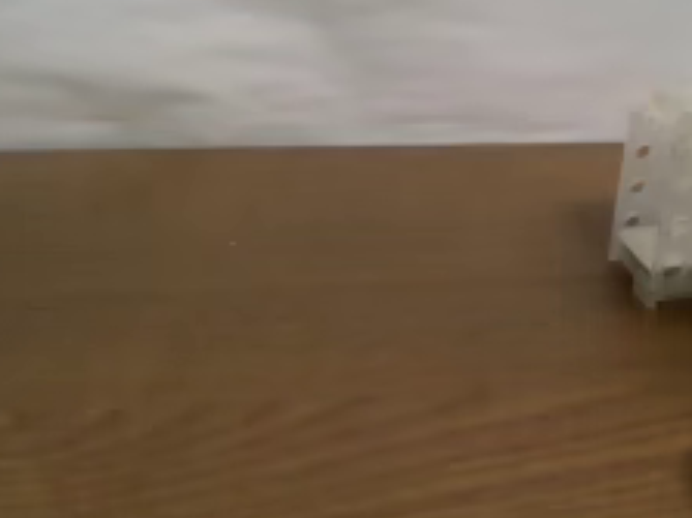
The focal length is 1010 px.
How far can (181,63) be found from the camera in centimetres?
61.2

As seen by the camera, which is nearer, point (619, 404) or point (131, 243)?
point (619, 404)

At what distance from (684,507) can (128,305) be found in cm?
26.4

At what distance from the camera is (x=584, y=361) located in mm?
434

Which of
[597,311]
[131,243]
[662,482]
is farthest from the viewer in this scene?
[131,243]

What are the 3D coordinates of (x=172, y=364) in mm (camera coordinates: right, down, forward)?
(-72, 45, 434)

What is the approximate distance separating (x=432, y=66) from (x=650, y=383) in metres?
0.274

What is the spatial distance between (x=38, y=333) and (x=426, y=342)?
0.172 meters

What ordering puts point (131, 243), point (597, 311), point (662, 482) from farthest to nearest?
point (131, 243)
point (597, 311)
point (662, 482)

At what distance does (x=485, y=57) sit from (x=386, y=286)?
0.651 ft

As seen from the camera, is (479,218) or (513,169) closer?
(479,218)

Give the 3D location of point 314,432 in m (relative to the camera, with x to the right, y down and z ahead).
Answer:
(-0.011, 0.068, 0.395)

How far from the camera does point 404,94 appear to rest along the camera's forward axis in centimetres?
62.7

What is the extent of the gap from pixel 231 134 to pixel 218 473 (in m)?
0.305

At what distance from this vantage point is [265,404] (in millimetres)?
410

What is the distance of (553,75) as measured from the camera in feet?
2.051

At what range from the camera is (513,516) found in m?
0.352

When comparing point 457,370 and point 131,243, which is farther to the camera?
point 131,243

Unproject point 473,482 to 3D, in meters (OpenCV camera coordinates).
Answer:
(0.048, 0.083, 0.368)

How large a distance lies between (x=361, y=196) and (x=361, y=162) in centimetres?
4.9

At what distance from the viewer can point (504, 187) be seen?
58.8cm

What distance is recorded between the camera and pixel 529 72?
623 millimetres

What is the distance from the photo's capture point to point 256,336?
45.3 centimetres
